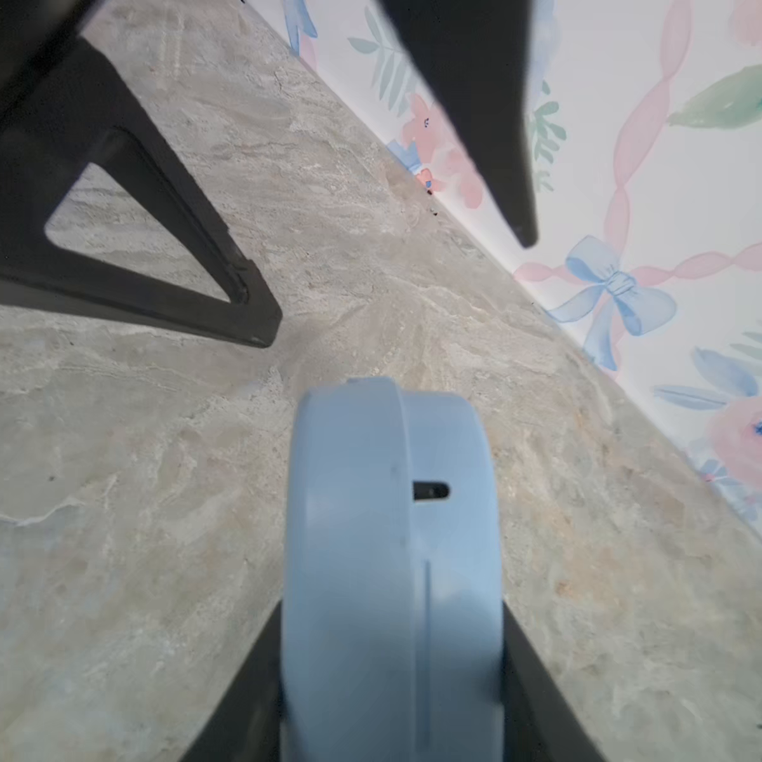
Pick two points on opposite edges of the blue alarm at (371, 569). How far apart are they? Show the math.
Real size ≈ 3.8 cm
Edge pixels: (285, 569), (501, 569)
Size in pixels = 501 - 285 = 216 px
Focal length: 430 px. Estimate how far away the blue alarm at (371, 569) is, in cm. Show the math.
Depth = focal length * real size / size in pixels = 430 * 3.8 / 216 = 7.6 cm
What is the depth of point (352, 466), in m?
0.078
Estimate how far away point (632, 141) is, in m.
0.452
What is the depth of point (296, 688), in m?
0.070
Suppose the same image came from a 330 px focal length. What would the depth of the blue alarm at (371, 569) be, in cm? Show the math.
Depth = focal length * real size / size in pixels = 330 * 3.8 / 216 = 5.8 cm
